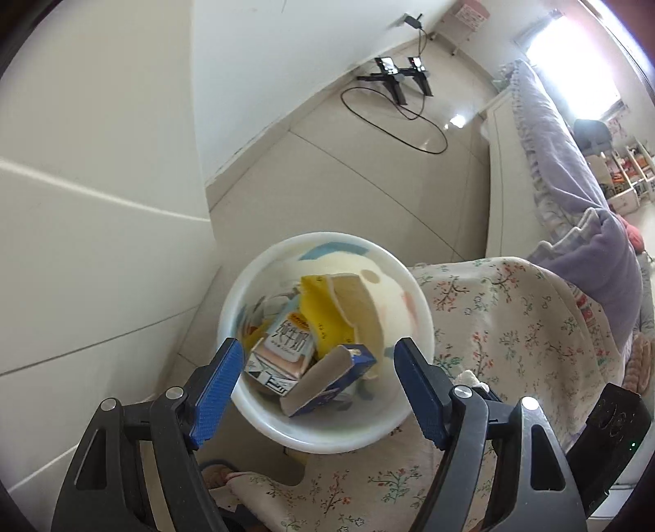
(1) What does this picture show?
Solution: A gripper with blue pads is held above a round white bin containing discarded packaging, next to floral fabric in a room with a bed.
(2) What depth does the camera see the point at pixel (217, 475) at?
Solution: 34.4cm
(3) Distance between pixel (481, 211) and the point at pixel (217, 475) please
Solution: 114.4cm
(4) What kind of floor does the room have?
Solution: The floor is covered in glossy, light-coloured tiles.
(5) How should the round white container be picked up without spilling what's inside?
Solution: Grip its rim and keep it upright.
